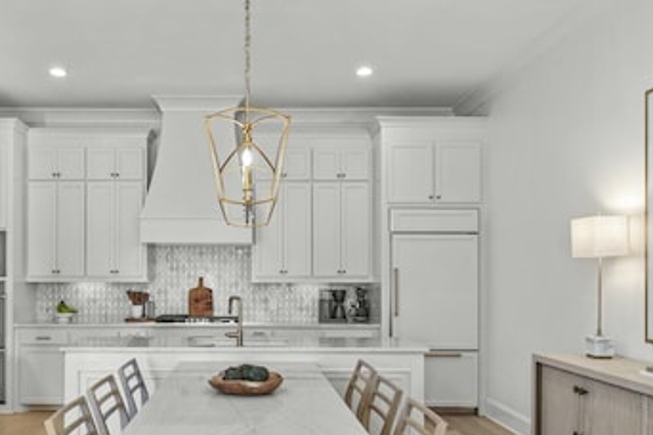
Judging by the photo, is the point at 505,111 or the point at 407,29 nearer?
the point at 407,29

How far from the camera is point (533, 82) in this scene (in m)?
5.31

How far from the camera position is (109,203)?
5990 mm

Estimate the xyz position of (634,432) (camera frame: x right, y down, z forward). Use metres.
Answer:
(1.39, 0.99, 3.09)

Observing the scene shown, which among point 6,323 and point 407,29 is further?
point 6,323

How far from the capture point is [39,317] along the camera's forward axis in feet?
19.9

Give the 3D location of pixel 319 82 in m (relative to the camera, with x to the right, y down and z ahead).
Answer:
(-0.08, -1.16, 5.77)

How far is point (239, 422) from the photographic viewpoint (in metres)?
2.31

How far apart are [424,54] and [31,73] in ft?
10.5

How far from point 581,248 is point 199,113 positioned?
3546 mm

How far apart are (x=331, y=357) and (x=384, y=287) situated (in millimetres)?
2066

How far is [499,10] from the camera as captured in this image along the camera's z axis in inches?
172

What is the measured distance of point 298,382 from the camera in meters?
3.20

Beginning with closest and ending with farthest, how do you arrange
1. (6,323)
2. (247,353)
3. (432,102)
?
(247,353)
(6,323)
(432,102)

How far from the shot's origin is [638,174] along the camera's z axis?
3879 millimetres

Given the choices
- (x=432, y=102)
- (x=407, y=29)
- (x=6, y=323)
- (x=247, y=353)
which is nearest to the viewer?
(x=247, y=353)

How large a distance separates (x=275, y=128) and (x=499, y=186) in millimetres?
2140

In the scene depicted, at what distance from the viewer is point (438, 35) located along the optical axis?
4.76 meters

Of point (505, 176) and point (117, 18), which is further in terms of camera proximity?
point (505, 176)

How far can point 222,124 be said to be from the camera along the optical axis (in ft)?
19.8

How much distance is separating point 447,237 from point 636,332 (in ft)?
7.87

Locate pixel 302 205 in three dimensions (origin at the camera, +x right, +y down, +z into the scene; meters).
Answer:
(-0.25, -0.11, 6.27)

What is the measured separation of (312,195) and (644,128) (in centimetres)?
310
